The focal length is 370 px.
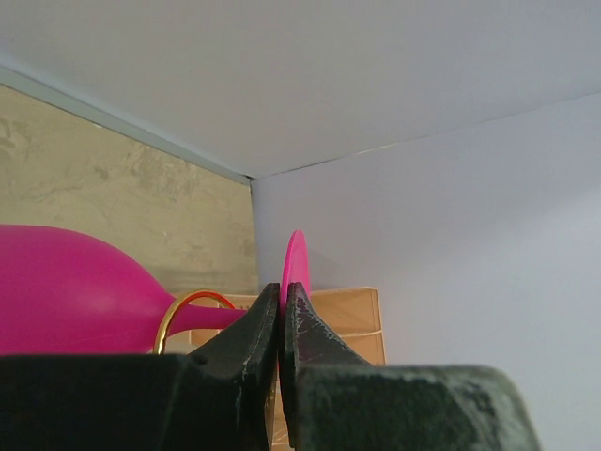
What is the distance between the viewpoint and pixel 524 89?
0.623 metres

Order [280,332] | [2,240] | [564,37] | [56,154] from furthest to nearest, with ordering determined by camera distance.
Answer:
1. [564,37]
2. [56,154]
3. [2,240]
4. [280,332]

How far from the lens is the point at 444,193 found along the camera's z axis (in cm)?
75.6

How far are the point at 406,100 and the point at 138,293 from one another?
1.892 feet

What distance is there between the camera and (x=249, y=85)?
526mm

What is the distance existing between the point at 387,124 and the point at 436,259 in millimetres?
291

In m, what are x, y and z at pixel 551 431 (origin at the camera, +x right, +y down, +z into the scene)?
(0.446, 0.367, 0.653)

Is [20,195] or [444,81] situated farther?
[444,81]

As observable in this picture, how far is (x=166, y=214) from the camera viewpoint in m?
0.606

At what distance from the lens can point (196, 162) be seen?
71.0 cm

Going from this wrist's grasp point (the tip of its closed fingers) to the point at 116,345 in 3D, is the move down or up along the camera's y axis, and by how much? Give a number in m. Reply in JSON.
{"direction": "down", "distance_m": 0.021}

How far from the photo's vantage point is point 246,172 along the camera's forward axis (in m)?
0.875

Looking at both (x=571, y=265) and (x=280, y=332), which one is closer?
(x=280, y=332)

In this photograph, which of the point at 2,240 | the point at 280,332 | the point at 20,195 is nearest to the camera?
the point at 280,332

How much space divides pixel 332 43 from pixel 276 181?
0.479 meters

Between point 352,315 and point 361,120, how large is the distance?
0.369 m

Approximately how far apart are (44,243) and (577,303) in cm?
79.5

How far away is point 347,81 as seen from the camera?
1.779 feet

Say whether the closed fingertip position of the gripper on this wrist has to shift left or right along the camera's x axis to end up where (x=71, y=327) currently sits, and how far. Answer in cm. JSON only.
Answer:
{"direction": "left", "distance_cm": 7.9}

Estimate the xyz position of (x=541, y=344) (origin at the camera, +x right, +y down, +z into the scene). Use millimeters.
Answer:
(438, 214, 670)

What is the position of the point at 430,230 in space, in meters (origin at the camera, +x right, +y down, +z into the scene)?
(0.261, 0.004, 0.761)

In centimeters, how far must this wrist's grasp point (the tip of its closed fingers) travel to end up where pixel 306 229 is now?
72.0

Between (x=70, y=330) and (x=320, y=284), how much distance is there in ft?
2.379

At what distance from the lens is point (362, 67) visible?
51.1 centimetres

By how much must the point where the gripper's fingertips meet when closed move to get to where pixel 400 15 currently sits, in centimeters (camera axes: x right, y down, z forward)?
(11.9, -27.2, 27.1)

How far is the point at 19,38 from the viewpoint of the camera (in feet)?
1.283

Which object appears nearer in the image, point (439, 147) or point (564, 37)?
point (564, 37)
